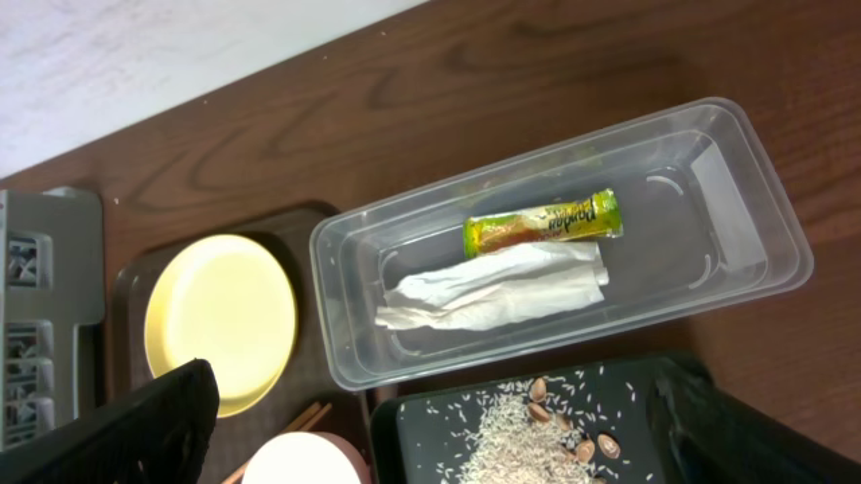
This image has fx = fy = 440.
the yellow plate seen at column 222, row 304 L-R distance from jaws (inches) ... left 8.8
the yellow-green snack wrapper seen at column 579, row 219 lateral offset (inches) ... right 4.9
the yellow-green snack wrapper seen at column 579, row 219 depth (from camera) (inches) ... 14.3
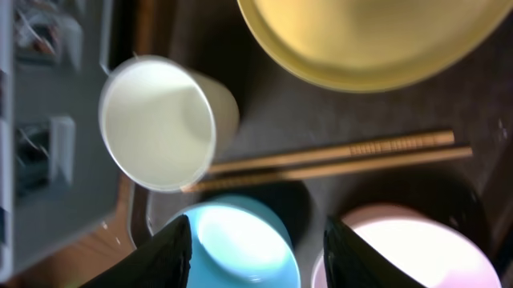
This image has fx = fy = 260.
the light-blue bowl seen at column 223, row 268 L-R distance from jaws (inches) ... left 1.3
the chopstick seen at column 393, row 161 lateral offset (inches) ... right 4.3
the chopstick seen at column 393, row 161 depth (from camera) (inches) ... 8.1
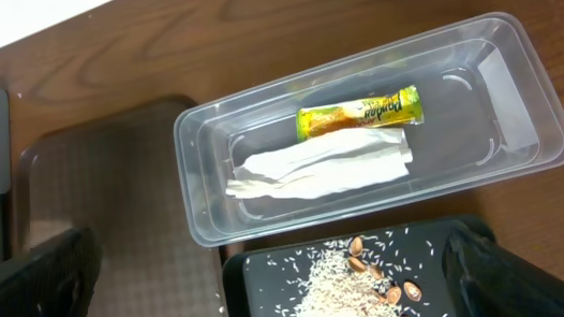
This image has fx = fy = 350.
the yellow-green wrapper seen at column 392, row 109 L-R distance from jaws (inches) ... right 5.1
the yellow-green wrapper seen at column 392, row 109 depth (from camera) (inches) ... 14.3
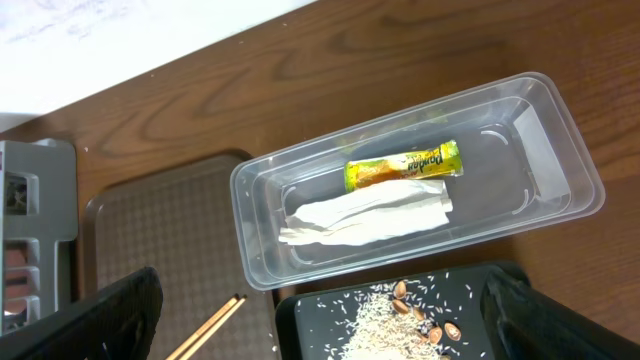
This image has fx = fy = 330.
the yellow-green wrapper seen at column 436, row 161 L-R distance from jaws (inches) ... right 5.2
the yellow-green wrapper seen at column 436, row 161 depth (from camera) (inches) ... 14.3
